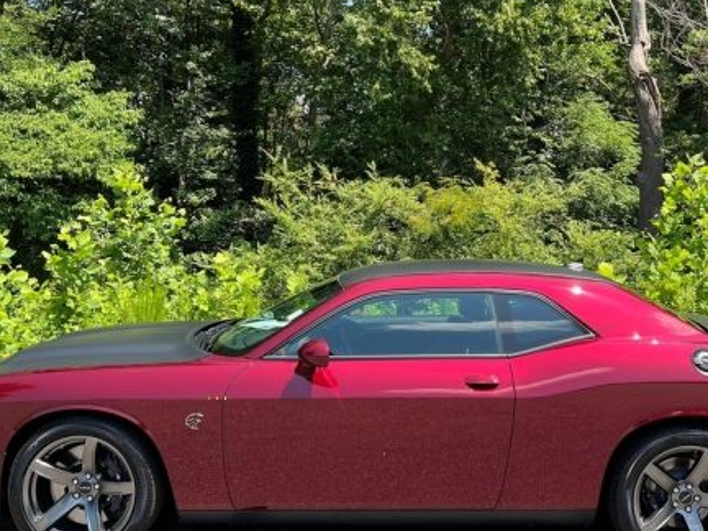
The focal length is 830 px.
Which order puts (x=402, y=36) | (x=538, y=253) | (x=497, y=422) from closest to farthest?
(x=497, y=422)
(x=538, y=253)
(x=402, y=36)

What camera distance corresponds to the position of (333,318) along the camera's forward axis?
13.3 ft

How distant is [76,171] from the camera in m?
16.9

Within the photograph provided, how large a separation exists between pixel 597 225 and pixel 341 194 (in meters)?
7.55

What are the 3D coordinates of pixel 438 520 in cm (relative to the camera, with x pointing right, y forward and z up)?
(40, 395, -119)

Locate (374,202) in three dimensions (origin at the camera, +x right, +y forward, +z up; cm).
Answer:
(29, 1175, 90)

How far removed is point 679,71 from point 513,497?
77.4ft

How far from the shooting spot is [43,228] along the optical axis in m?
17.4

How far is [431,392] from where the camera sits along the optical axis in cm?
387

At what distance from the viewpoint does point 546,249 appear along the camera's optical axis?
1120 cm

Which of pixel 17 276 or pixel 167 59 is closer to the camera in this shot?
pixel 17 276

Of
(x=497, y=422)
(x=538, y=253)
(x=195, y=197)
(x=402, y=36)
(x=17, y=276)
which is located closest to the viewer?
(x=497, y=422)

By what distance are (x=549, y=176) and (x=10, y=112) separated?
38.1ft

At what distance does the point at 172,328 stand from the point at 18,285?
3.44 m

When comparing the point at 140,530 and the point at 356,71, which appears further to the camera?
the point at 356,71

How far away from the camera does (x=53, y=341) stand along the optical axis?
15.9ft

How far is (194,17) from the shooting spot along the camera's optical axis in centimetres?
2292

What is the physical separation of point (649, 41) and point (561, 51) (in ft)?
19.5

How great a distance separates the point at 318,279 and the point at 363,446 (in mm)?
7359

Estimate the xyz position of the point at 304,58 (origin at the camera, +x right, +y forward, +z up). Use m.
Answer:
(-1.24, 20.47, 5.14)

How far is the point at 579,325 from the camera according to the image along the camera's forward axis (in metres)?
4.00

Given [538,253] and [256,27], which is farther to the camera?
[256,27]

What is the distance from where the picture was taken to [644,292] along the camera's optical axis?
7.40 metres
